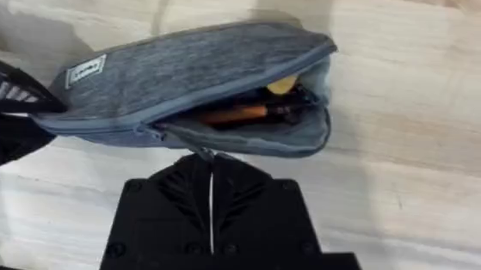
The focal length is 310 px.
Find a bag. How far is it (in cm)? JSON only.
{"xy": [133, 91], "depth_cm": 21.7}
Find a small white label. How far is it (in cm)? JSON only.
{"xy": [89, 68], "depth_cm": 24.6}
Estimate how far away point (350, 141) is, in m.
0.294
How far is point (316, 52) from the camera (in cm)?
20.9
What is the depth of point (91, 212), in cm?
36.2
